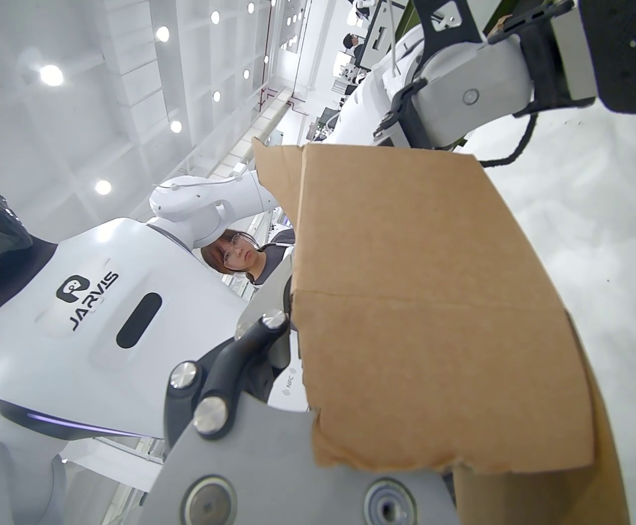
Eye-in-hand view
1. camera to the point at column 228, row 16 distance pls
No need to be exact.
Roughly 466 centimetres from the viewpoint.
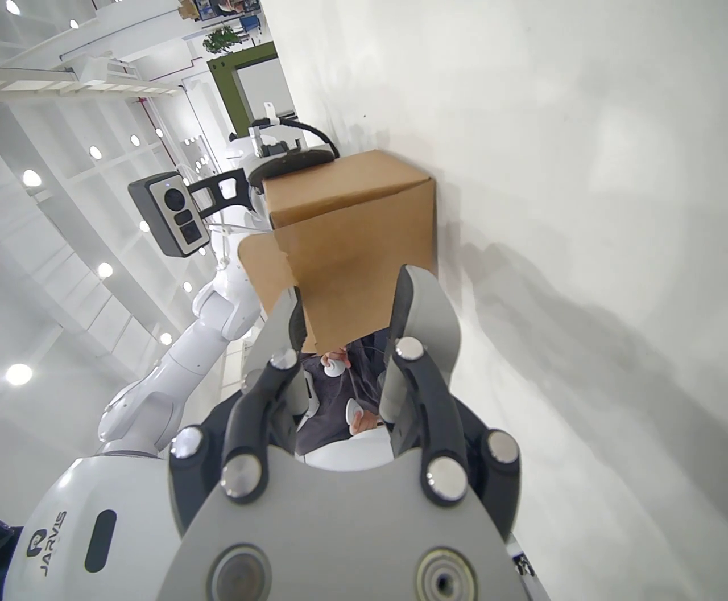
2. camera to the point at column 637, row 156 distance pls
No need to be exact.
Roughly 4 centimetres from the viewpoint.
